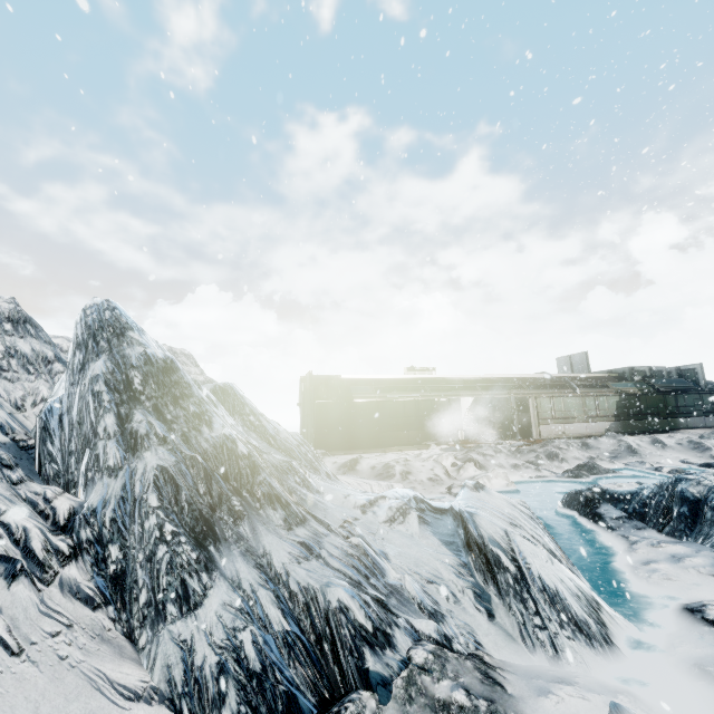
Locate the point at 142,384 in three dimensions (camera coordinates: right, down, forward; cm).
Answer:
(-354, 45, 588)

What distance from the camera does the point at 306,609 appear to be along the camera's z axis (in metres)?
3.83

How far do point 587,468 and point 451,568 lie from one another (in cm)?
1376

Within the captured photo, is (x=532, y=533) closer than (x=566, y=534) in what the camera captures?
Yes

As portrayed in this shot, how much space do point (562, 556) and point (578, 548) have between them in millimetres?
2695

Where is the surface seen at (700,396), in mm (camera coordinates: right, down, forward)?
(25675, 2964, 26719)

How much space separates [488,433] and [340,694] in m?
28.9

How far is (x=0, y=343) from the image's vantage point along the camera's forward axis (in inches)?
273

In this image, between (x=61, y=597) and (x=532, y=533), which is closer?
(x=61, y=597)

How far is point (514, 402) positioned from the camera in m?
22.6

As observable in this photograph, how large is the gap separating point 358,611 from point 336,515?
2.51 m

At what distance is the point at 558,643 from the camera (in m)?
4.19

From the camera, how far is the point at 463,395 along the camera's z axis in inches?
884

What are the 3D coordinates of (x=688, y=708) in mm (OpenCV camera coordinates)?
(3290, 3489, 3539)

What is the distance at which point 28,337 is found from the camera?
24.6 ft

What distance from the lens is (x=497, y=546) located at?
4.96 meters

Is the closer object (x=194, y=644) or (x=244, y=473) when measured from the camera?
(x=194, y=644)

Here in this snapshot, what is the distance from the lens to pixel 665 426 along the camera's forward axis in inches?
1001

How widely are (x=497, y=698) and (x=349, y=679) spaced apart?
1398 millimetres

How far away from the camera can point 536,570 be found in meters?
4.70

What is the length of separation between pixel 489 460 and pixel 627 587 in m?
10.7

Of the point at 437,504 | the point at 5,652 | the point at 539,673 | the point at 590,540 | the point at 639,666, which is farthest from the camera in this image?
the point at 590,540

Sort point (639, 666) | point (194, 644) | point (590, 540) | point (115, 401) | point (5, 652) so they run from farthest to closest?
point (590, 540)
point (115, 401)
point (639, 666)
point (194, 644)
point (5, 652)
